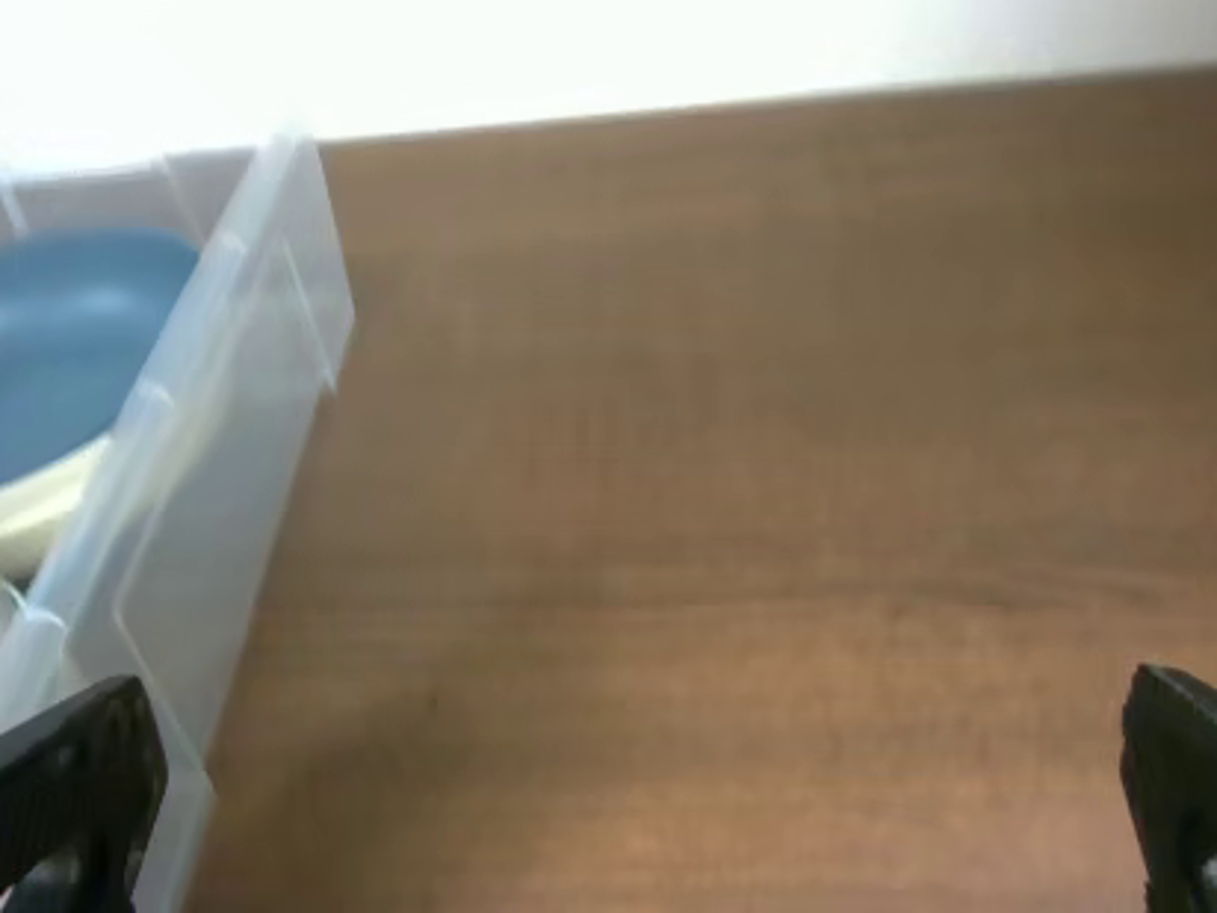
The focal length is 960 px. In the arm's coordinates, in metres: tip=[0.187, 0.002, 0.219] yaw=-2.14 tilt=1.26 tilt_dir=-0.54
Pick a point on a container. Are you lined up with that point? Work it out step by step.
Container: at (143, 589)
Going straight down, the gripper lands: below the picture
Gap right in the picture ≈ -0.163 m
Gap up in the picture ≈ 0.129 m
Picture right, in the arm's axes = (cos(yaw), sin(yaw)) = (cos(-2.14), sin(-2.14)) = (-0.539, -0.842)
Picture up, in the arm's axes = (-sin(yaw), cos(yaw)) = (0.842, -0.539)
Move = gap right * picture right + gap up * picture up = -0.163 * (-0.539, -0.842) + 0.129 * (0.842, -0.539) = (0.196, 0.068) m
New position = tip + move = (0.187, 0.002) + (0.196, 0.068) = (0.383, 0.070) m
Distance to move = sqrt(0.196^2 + 0.068^2) = 0.207 m
Lined up (within 0.02 m)? 0.207 >= 0.02, so no
